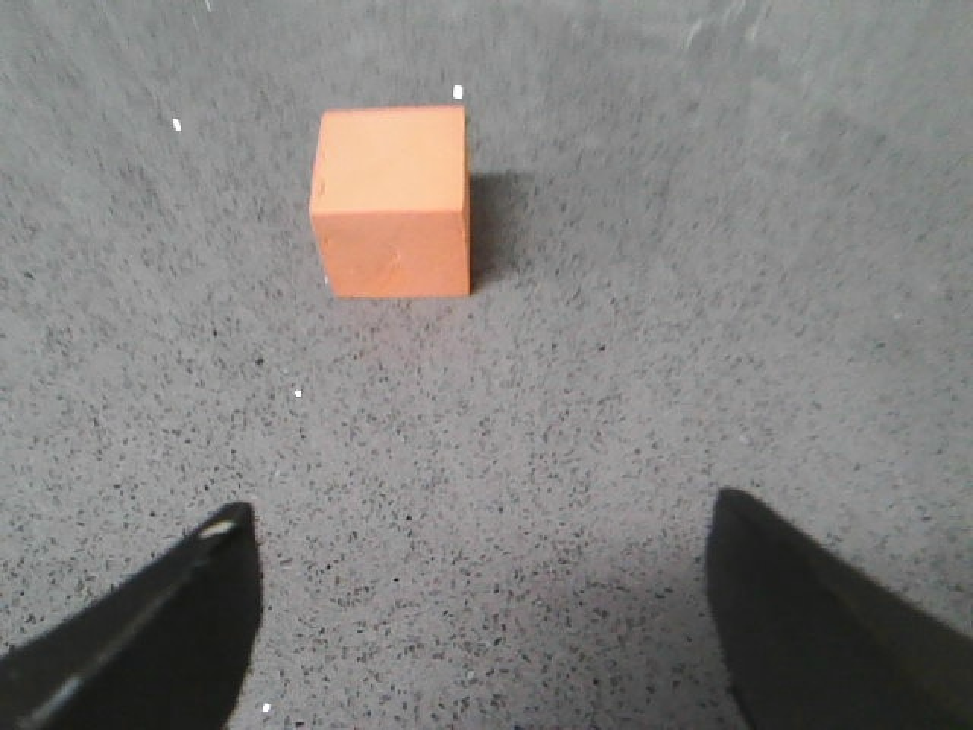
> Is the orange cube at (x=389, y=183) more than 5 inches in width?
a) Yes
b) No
b
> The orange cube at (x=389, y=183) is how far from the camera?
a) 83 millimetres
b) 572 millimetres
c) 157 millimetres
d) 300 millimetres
d
